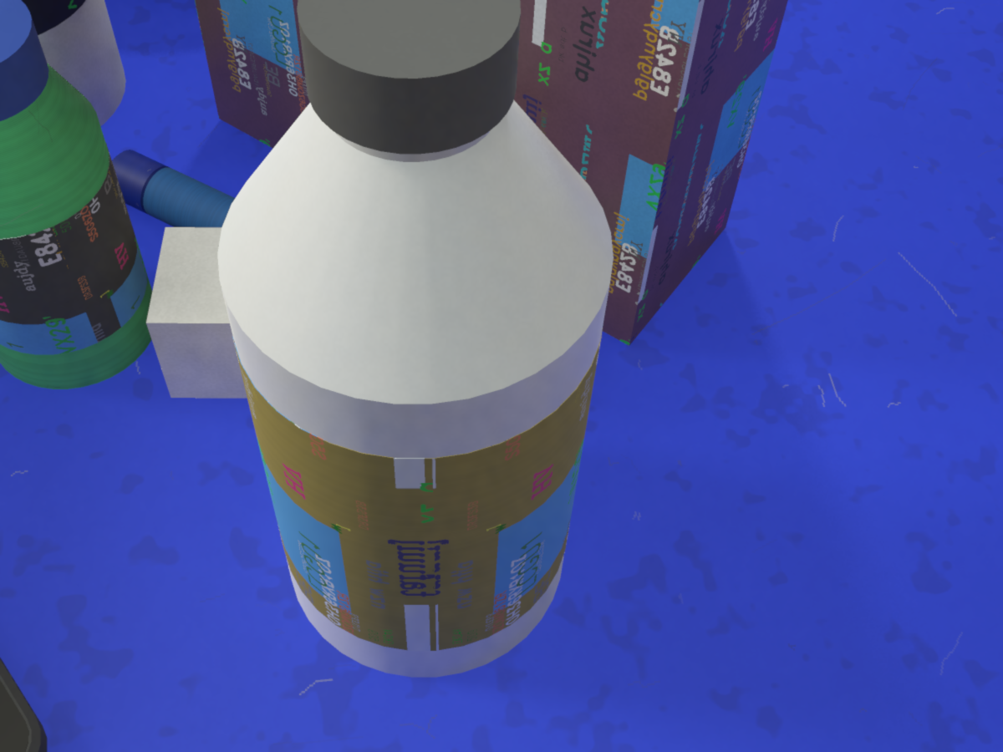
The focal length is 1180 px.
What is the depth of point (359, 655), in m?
0.262
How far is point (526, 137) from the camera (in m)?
0.177
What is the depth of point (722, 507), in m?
0.293
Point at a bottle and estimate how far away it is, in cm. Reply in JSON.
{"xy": [418, 333], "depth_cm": 17.3}
